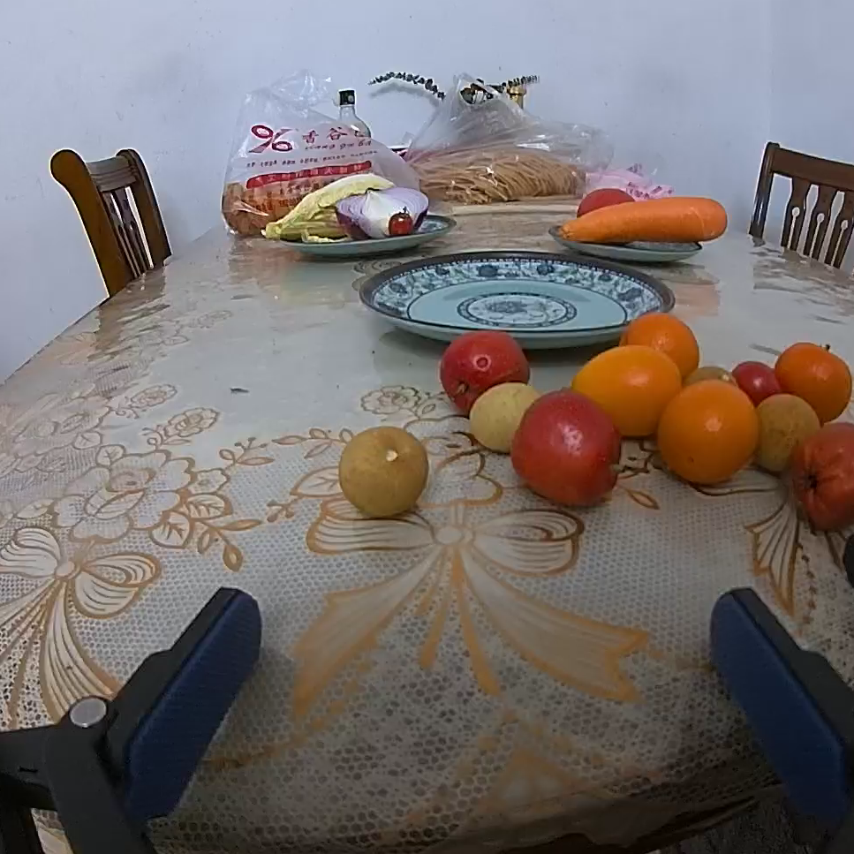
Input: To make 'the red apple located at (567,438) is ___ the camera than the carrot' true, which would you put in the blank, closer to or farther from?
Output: closer to
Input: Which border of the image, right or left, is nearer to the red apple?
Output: right
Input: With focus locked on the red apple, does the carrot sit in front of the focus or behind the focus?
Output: behind the focus
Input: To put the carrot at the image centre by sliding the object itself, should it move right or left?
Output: left
